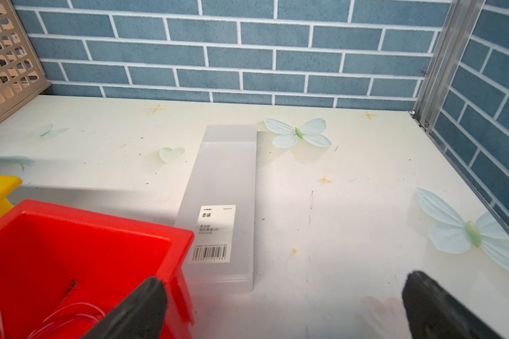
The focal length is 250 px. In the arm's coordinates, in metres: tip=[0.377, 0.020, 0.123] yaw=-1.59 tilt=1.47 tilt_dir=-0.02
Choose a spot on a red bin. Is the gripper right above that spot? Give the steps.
Red bin: pixel (93, 219)
Spot straight below the gripper: below the image
Gap right in the image ≈ -0.116 m
Gap up in the image ≈ 0.055 m
Image right, in the arm's axes = (cos(yaw), sin(yaw)) = (cos(-1.59), sin(-1.59)) = (-0.019, -1.000)
Image up, in the arm's axes = (-sin(yaw), cos(yaw)) = (1.000, -0.019)
Move = gap right · image right + gap up · image up = -0.116 · (-0.019, -1.000) + 0.055 · (1.000, -0.019) = (0.057, 0.115) m
Target = tip + move = (0.377, 0.020) + (0.057, 0.115) = (0.434, 0.135) m
Distance to move = √(0.057² + 0.115²) = 0.128 m
Lined up (within 0.02 m)? 0.128 ≥ 0.02, so no
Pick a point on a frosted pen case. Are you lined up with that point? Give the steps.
Frosted pen case: pixel (223, 181)
Spot straight below the gripper: below the image
Gap right in the image ≈ -0.058 m
Gap up in the image ≈ 0.157 m
Image right, in the arm's axes = (cos(yaw), sin(yaw)) = (cos(-1.59), sin(-1.59)) = (-0.019, -1.000)
Image up, in the arm's axes = (-sin(yaw), cos(yaw)) = (1.000, -0.019)
Move = gap right · image right + gap up · image up = -0.058 · (-0.019, -1.000) + 0.157 · (1.000, -0.019) = (0.158, 0.055) m
Target = tip + move = (0.377, 0.020) + (0.158, 0.055) = (0.535, 0.075) m
Distance to move = √(0.158² + 0.055²) = 0.167 m
Lined up (within 0.02 m)? 0.167 ≥ 0.02, so no
